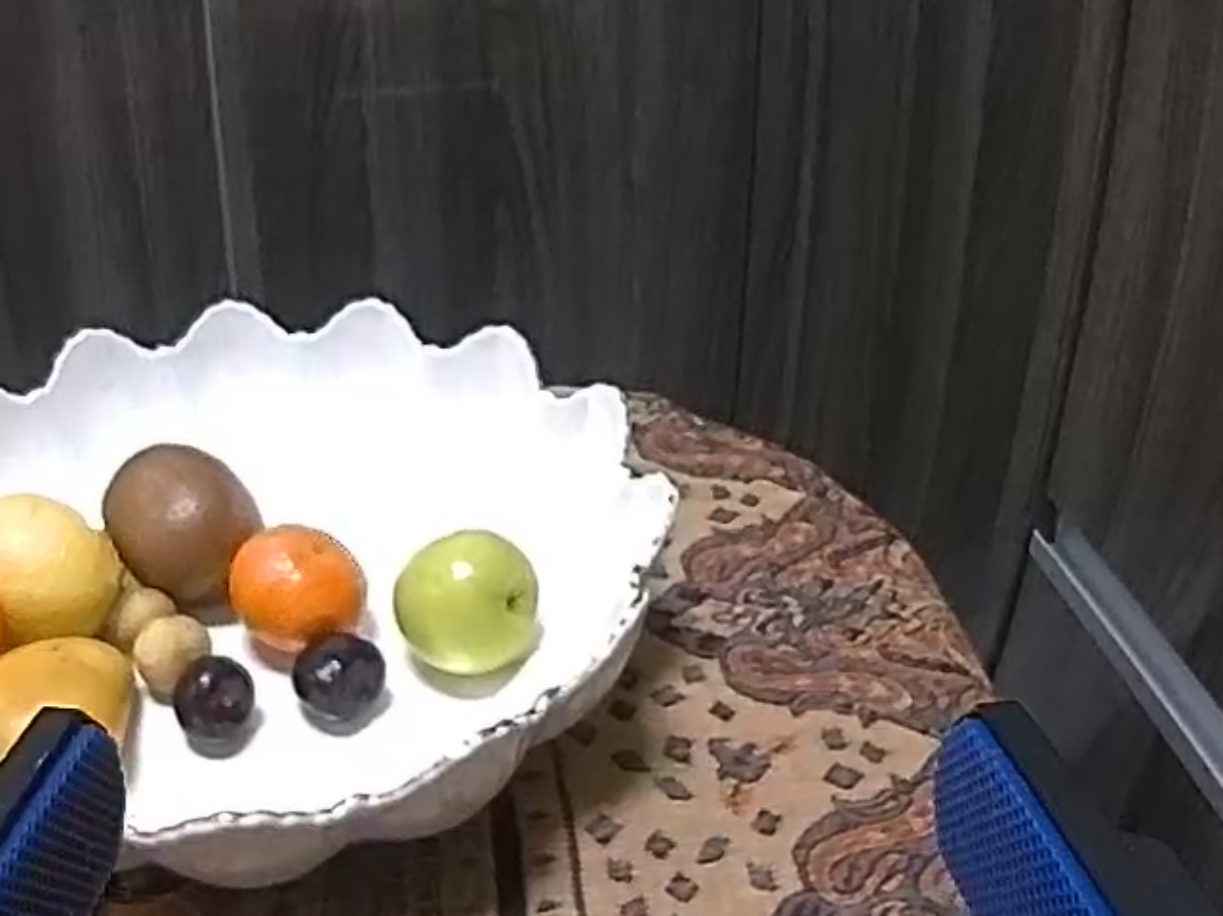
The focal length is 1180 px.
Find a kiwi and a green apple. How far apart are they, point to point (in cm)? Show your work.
Kiwi: pixel (176, 505), depth ≈ 39.8 cm
Green apple: pixel (471, 591), depth ≈ 37.1 cm
Offset in the image plane ≈ 10.8 cm
Depth offset = 39.8 - 37.1 = 2.7 cm
Distance = sqrt(offset in the image plane^2 + depth offset^2) = sqrt(10.8^2 + 2.7^2) = 11.1 cm
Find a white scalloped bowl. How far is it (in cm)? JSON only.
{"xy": [376, 435], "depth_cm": 48.3}
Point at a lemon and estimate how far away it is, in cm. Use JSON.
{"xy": [48, 564], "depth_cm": 37.1}
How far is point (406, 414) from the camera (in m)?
0.482
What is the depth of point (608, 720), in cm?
37.7
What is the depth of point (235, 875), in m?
0.274
